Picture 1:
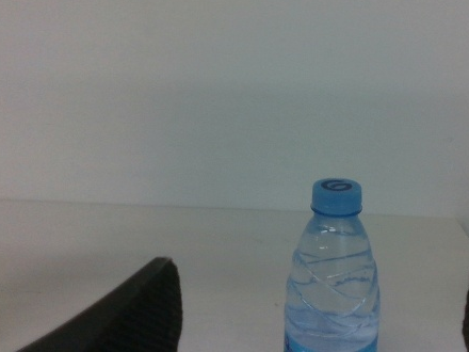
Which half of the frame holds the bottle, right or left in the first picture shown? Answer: right
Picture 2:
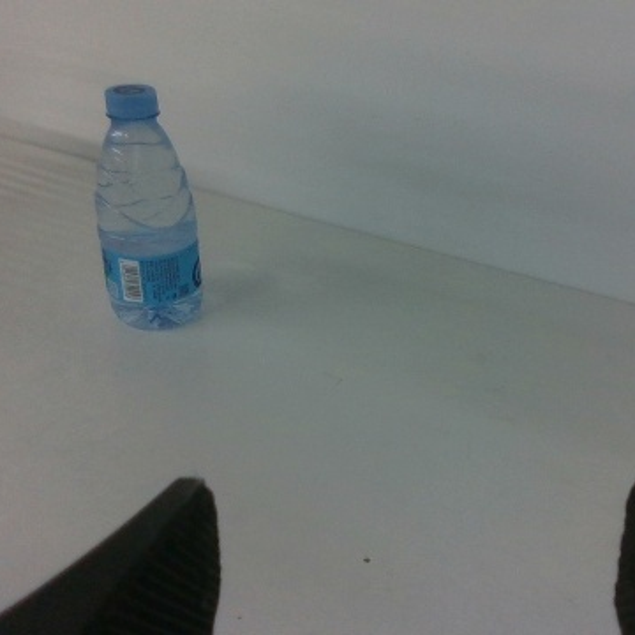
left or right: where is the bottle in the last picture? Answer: left
